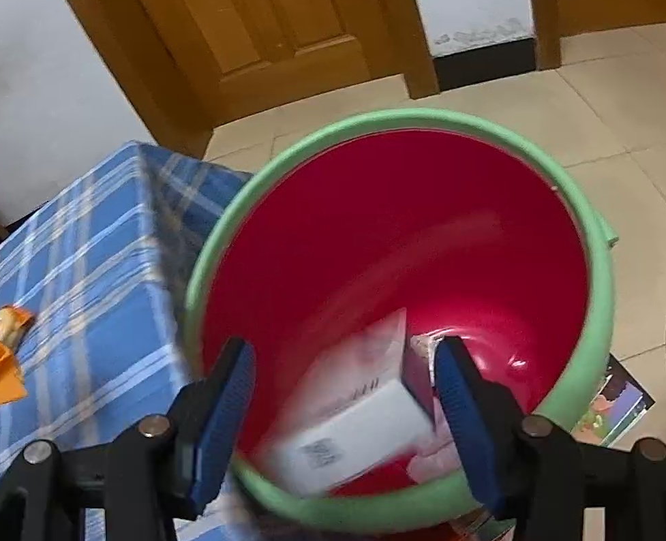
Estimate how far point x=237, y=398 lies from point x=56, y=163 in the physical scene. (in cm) Approximately 176.4 centimeters
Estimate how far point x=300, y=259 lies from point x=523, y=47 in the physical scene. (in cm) Approximately 120.2 centimeters
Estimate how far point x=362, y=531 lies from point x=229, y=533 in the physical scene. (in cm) Approximately 4.9 centimeters
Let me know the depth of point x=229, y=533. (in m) Approximately 0.130 meters
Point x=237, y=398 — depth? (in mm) Approximately 102 millimeters
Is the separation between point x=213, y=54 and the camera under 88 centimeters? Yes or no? No
